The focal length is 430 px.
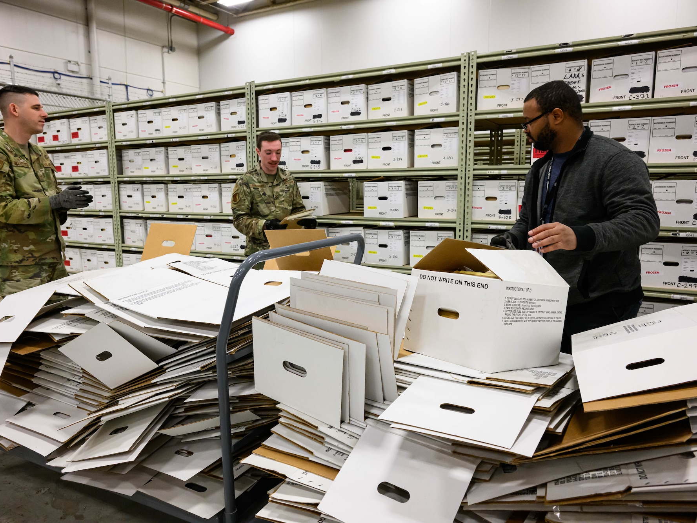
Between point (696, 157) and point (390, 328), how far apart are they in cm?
250

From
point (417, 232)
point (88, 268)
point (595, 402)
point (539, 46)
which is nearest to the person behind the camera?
point (595, 402)

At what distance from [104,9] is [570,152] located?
809 cm

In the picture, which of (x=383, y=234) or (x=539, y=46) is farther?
(x=383, y=234)

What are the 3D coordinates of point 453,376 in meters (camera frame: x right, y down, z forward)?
(0.24, 0.27, 1.00)

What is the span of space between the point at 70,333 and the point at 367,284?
1.03m

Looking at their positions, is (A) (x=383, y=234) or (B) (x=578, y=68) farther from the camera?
(A) (x=383, y=234)

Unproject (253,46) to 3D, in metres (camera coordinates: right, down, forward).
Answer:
(-1.72, -3.89, 7.72)

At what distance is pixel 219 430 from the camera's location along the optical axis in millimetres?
1336

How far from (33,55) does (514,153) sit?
695cm

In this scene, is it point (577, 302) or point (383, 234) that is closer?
point (577, 302)

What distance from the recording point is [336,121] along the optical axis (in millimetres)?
3408

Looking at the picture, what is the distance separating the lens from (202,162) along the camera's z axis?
13.5 ft

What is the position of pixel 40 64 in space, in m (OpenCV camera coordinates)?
(-4.63, -2.96, 6.39)

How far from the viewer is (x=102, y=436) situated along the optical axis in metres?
1.34

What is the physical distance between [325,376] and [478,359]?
14.5 inches

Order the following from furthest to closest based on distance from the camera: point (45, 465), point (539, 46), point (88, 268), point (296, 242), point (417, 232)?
point (88, 268) → point (417, 232) → point (539, 46) → point (296, 242) → point (45, 465)

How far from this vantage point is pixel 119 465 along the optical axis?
1.32 metres

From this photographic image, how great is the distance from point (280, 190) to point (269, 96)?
95 centimetres

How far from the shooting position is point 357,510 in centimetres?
81

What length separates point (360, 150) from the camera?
11.0ft

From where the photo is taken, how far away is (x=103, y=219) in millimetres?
4854

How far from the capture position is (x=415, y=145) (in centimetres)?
316
